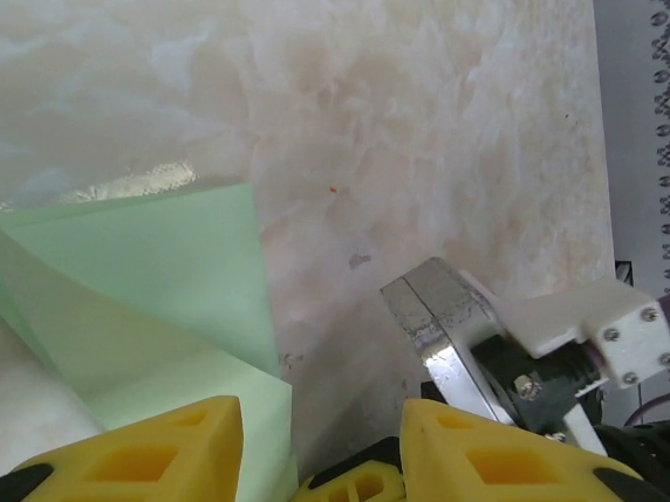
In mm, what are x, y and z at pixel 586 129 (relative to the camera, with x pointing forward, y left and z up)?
(450, -242, 118)

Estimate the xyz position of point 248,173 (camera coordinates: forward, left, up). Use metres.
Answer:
(0.154, 0.029, 0.026)

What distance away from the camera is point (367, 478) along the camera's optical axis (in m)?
0.150

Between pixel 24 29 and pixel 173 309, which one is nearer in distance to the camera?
pixel 24 29

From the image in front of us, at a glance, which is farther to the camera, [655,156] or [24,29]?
[655,156]

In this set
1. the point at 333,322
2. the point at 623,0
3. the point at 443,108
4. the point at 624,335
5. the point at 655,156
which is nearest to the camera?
the point at 624,335

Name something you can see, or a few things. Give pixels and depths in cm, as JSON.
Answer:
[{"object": "bright metal plate", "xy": [438, 313], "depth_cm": 11.7}, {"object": "white block", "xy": [601, 323], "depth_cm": 10.4}]

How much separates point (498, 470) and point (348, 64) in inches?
6.45

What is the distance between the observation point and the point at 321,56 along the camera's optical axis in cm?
17.9

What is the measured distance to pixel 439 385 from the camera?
114mm

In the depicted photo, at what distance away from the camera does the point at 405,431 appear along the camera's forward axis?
0.297ft

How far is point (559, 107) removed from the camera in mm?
389

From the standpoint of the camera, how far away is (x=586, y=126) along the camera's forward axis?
45.0 cm

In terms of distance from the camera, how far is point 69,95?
11.2 cm

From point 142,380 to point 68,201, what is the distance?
0.053 m

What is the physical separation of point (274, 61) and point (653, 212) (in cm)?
56.6

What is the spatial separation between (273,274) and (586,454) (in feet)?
0.371

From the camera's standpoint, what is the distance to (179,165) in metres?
0.135
